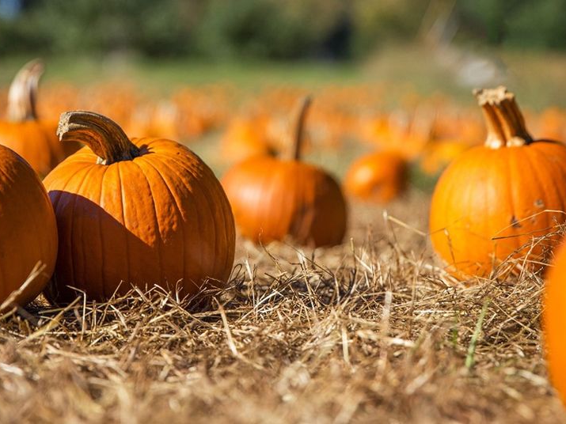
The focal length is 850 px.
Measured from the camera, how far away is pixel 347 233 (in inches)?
235

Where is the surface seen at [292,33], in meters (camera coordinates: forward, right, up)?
(47.70, 0.53, 10.01)

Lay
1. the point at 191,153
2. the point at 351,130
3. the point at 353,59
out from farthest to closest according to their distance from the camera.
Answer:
the point at 353,59 → the point at 351,130 → the point at 191,153

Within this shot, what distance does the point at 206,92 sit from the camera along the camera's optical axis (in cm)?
1986

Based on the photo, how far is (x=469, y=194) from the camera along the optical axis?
3805 mm

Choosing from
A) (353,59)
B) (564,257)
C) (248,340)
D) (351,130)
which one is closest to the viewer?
(564,257)

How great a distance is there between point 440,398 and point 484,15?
37068mm

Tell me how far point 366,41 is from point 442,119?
3863 centimetres

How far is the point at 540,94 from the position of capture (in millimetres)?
18222

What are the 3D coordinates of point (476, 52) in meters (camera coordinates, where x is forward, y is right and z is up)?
(29.52, 6.71, 5.52)

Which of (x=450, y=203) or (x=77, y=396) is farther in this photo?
(x=450, y=203)

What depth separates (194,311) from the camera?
3264mm

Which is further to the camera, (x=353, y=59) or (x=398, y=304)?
(x=353, y=59)

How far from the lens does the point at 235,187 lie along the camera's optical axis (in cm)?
550

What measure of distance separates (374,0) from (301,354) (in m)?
46.8

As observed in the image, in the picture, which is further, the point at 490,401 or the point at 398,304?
the point at 398,304

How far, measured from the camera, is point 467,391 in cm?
234

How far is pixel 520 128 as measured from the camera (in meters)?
3.87

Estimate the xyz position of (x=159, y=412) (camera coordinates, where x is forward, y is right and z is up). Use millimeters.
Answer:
(2205, -321, -521)

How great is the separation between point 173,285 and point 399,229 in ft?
9.94

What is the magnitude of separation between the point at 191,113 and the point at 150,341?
38.7ft

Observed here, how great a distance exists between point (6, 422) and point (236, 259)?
2527 mm

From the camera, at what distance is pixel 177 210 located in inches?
124
